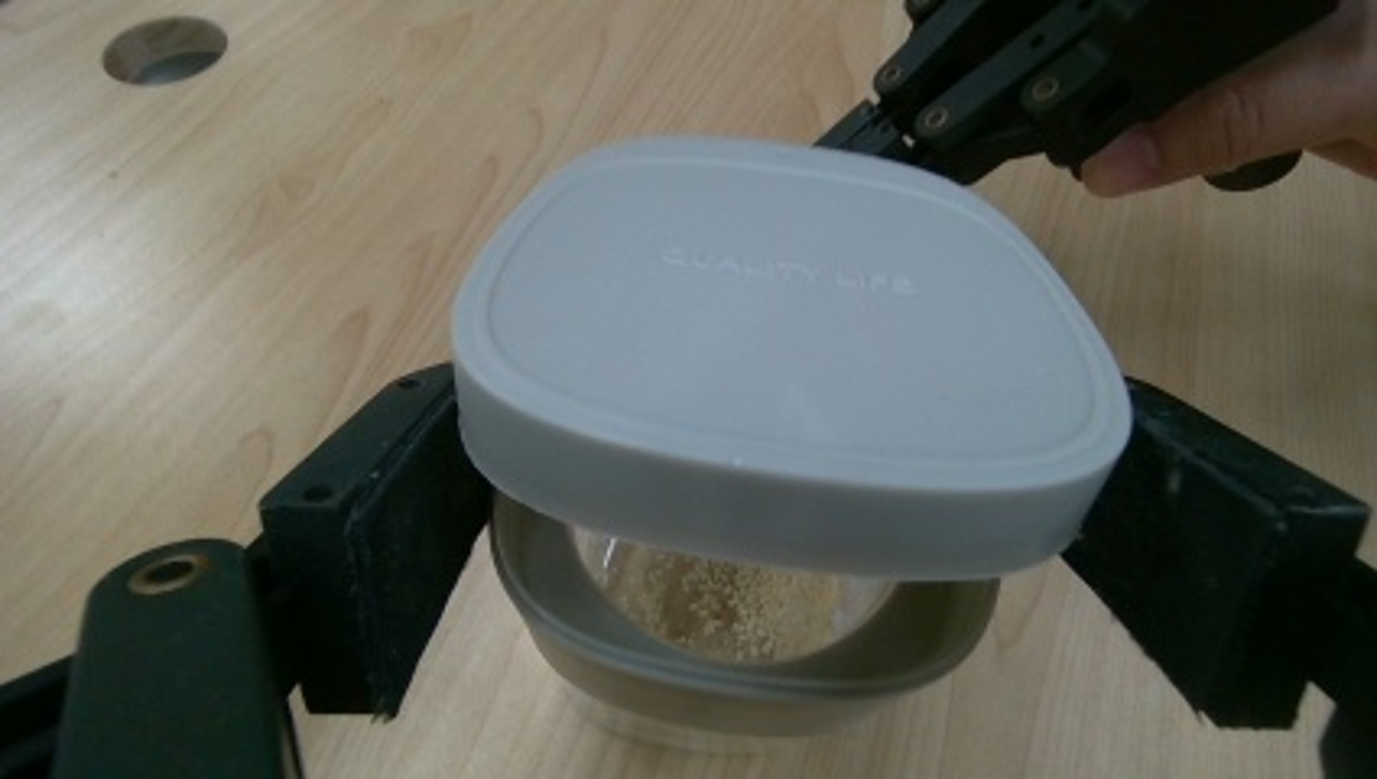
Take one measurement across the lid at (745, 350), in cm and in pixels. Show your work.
True span ≈ 7.1 cm
Endpoints: (456, 317), (1124, 395)
Span in pixels = √((1124 - 456)² + (395 - 317)²) = 673 px
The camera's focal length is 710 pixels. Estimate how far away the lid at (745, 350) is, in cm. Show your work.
Depth = focal length · true span / span in pixels = 710 · 7.1 / 673 = 7.5 cm
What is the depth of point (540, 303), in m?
0.076
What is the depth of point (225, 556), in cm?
6.7
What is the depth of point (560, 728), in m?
0.175
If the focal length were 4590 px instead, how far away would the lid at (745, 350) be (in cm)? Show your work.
Depth = focal length · true span / span in pixels = 4590 · 7.1 / 673 = 48.4 cm
